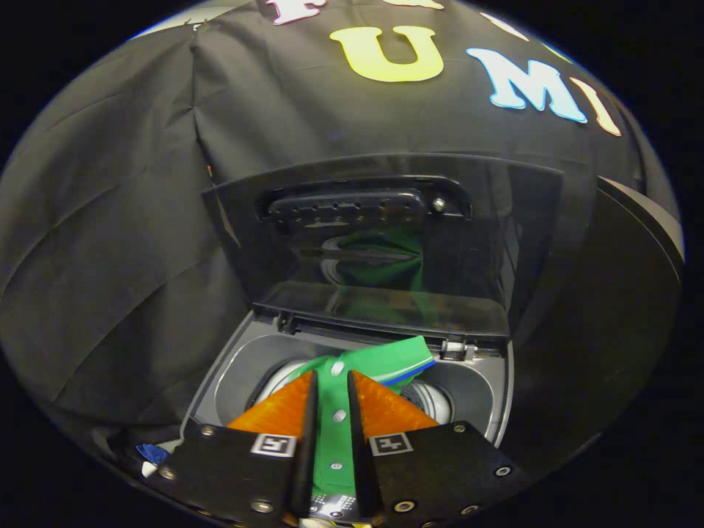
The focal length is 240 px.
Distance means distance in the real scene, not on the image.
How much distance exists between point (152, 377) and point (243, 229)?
68.3cm

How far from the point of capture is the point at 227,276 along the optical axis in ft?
2.228

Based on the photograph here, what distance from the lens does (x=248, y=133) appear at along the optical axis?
0.534m

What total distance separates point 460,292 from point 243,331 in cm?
32.4

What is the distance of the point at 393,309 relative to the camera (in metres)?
0.301

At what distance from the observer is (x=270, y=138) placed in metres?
0.558

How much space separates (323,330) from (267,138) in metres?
0.591

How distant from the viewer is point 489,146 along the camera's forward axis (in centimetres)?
52.1

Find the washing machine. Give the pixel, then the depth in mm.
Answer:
[242, 367], 303 mm

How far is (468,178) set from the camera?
0.534 feet

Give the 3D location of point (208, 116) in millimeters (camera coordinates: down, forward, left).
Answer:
(-501, 469, 401)

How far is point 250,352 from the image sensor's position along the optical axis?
32.1 cm

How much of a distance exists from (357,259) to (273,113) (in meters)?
0.586

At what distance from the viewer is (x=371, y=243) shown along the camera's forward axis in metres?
0.235

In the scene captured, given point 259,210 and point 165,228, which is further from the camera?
point 165,228

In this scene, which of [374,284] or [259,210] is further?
[374,284]

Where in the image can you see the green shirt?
(334, 425)

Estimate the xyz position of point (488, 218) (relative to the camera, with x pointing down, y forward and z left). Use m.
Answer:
(-0.045, 0.178, -0.117)

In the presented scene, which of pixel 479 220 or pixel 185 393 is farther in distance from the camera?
pixel 185 393
